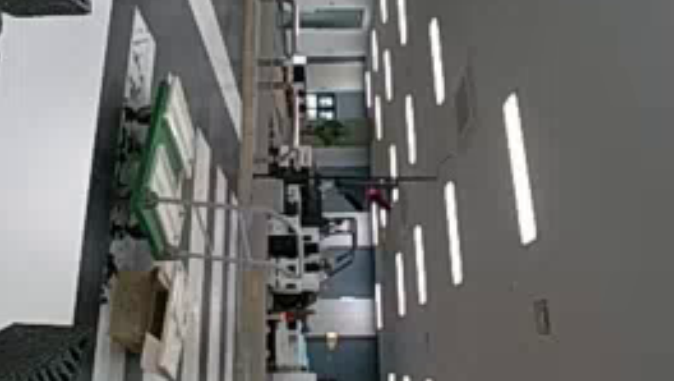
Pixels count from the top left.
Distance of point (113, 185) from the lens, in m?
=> 2.68 m
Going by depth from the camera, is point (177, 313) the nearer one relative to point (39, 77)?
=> No
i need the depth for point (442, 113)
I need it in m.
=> 7.78 m
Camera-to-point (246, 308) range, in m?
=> 7.37 m
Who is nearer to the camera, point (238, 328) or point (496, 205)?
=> Point (496, 205)
